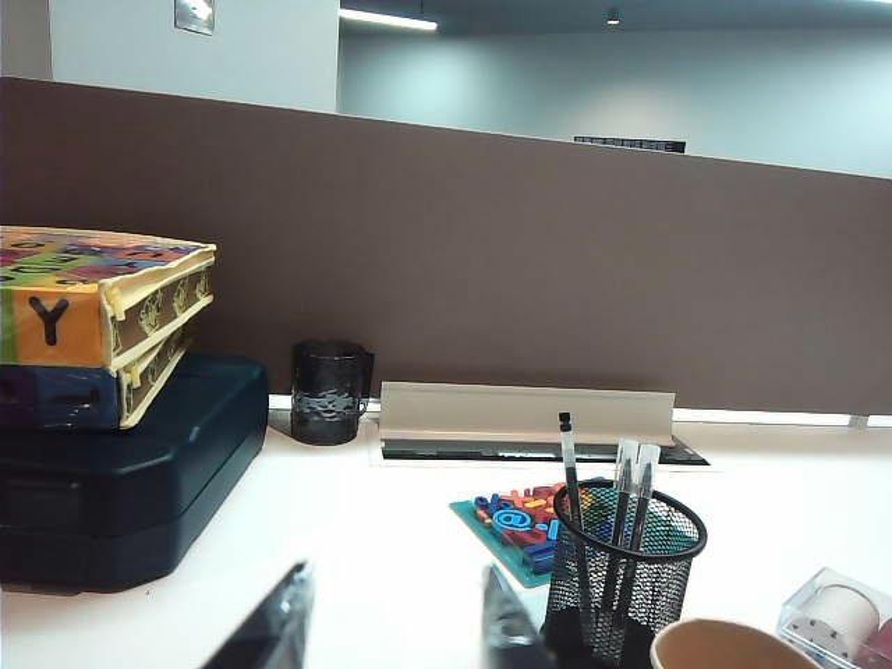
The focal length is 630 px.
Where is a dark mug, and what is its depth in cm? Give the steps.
Position in the image: (332, 370)
Opposite edges: (331, 444), (333, 341)
Size in pixels = sqrt((333 - 331)**2 + (444 - 341)**2) = 103 px
Physical size ~ 11.3 cm
Depth = focal length * physical size / size in pixels = 630 * 11.3 / 103 = 69.1 cm
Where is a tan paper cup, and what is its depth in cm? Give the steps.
Position in the image: (689, 644)
Opposite edges: (652, 643), (788, 643)
Size in pixels = 788 - 652 = 136 px
Physical size ~ 6.4 cm
Depth = focal length * physical size / size in pixels = 630 * 6.4 / 136 = 29.6 cm
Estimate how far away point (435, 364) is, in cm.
76.7
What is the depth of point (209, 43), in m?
1.967
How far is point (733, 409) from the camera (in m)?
0.856
